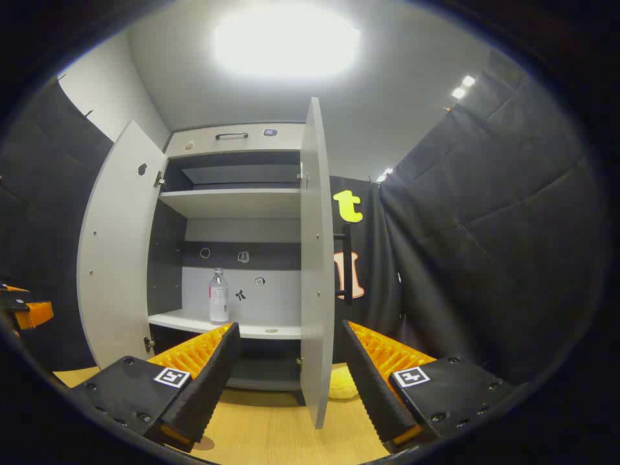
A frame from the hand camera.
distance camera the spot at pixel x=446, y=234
808 mm.
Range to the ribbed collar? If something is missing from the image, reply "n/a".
n/a
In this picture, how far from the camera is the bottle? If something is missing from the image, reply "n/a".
536 mm.
